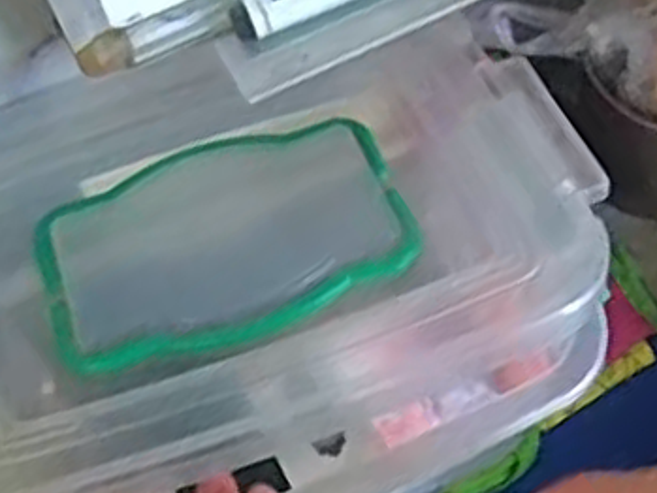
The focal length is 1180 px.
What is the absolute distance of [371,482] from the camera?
1.626 feet

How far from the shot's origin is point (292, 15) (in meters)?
0.479

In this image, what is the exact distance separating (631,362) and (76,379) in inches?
12.67

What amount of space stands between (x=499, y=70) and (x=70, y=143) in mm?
191

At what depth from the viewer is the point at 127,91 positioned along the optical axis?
532 mm

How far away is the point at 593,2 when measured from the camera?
59.7 cm

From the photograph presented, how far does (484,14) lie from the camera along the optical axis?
622mm

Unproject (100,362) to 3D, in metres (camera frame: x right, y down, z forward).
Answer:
(-0.087, 0.044, 0.460)

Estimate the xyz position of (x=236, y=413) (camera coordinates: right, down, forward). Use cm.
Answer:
(-3.8, 7.0, 50.1)

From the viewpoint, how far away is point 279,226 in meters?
0.526

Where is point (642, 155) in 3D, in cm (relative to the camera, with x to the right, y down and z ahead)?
(18.0, -5.2, 66.7)

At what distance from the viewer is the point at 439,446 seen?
0.496 m

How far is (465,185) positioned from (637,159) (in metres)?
0.202

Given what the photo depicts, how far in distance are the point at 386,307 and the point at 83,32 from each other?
16.0cm

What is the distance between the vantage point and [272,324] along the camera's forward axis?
0.470 meters

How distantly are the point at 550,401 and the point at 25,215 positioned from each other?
236mm

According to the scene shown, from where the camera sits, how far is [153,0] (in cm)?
47.1
